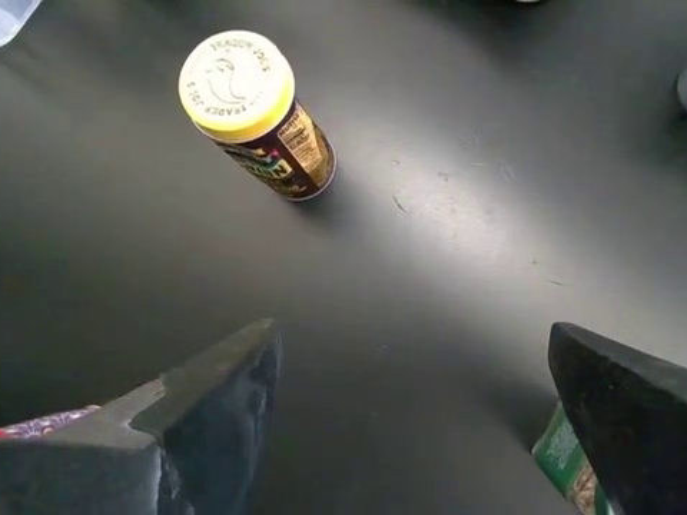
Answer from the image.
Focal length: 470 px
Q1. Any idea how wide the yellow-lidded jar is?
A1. 4.2 cm.

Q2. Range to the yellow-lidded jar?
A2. 20.4 cm.

